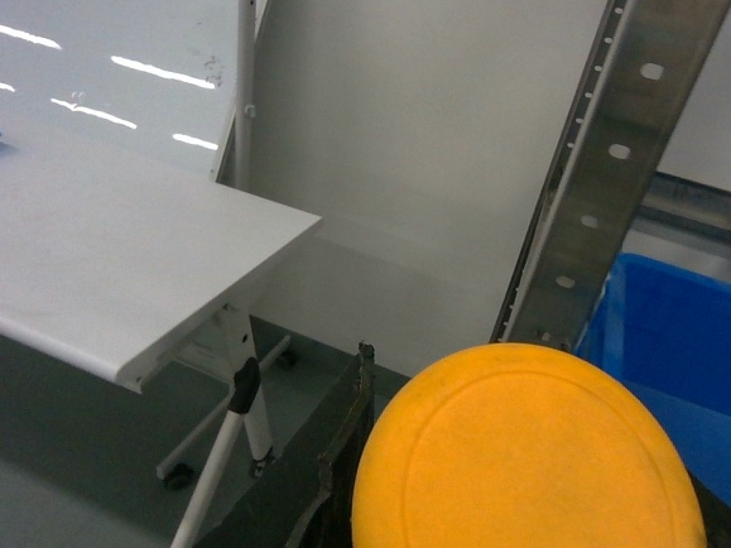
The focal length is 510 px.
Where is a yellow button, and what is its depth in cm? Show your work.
Position in the image: (511, 446)
Endpoints: (366, 446), (672, 446)
Size in the image = 672 - 366 = 306 px
Physical size ≈ 4.1 cm
Depth = focal length × physical size / size in the image = 510 × 4.1 / 306 = 6.8 cm
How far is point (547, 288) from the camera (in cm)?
37.2
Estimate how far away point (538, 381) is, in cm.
6.9
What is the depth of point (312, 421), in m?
0.075
